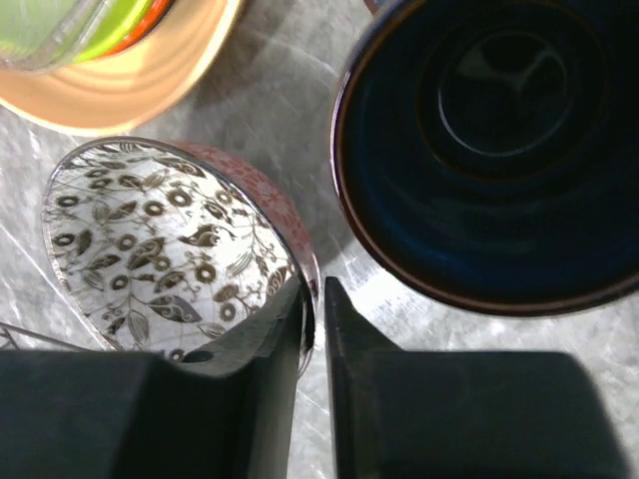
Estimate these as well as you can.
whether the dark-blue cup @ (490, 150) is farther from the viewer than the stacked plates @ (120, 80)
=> nope
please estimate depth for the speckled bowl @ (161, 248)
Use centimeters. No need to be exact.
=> 19 centimeters or so.
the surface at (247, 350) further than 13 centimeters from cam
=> nope
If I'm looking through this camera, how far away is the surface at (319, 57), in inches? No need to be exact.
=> Looks like 6 inches.
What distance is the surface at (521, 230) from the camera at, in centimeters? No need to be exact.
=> Its depth is about 10 centimeters.
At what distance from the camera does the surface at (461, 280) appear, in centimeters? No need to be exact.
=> 8 centimeters or so.
